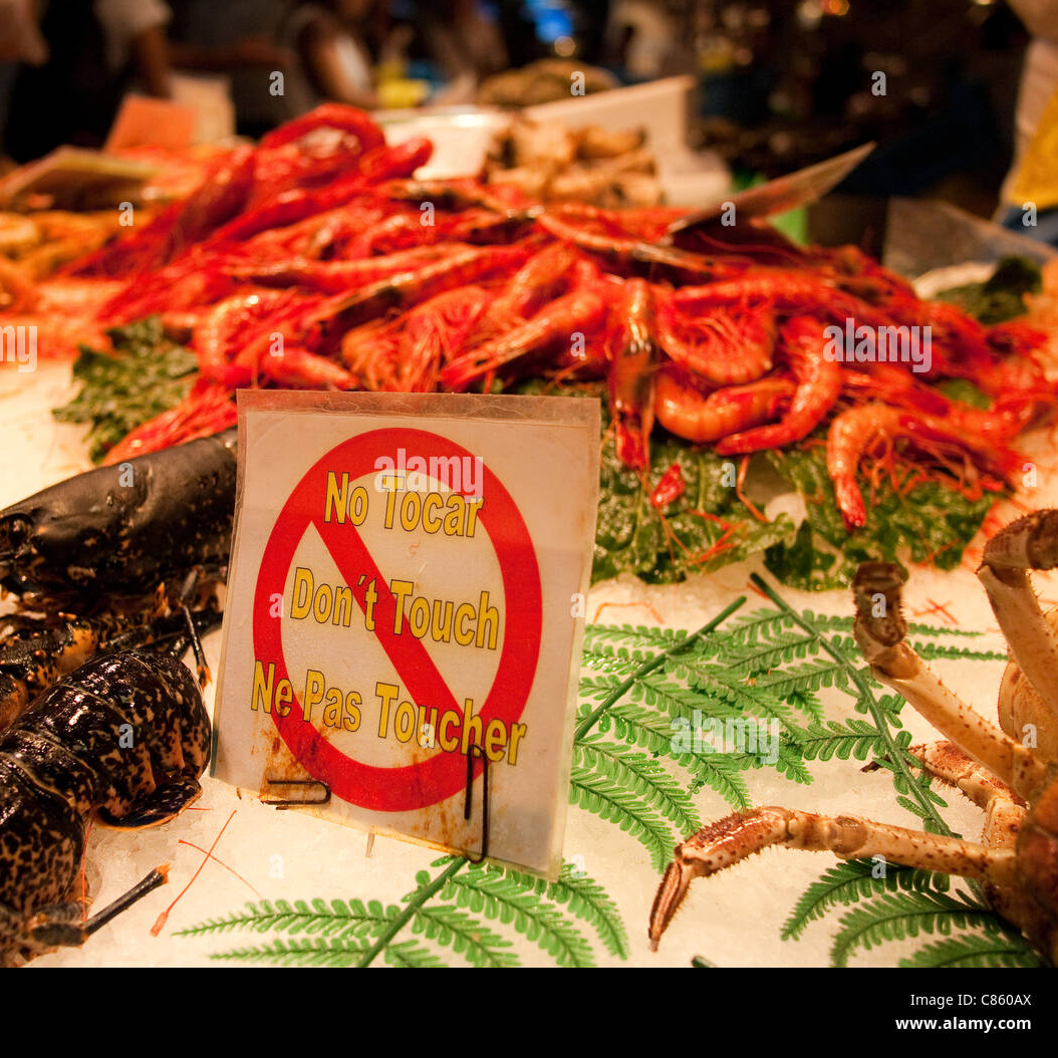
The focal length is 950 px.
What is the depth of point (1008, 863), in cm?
25.0
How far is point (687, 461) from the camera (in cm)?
46.9
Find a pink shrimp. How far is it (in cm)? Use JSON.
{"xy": [807, 391], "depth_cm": 48.1}
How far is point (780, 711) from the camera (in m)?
0.337
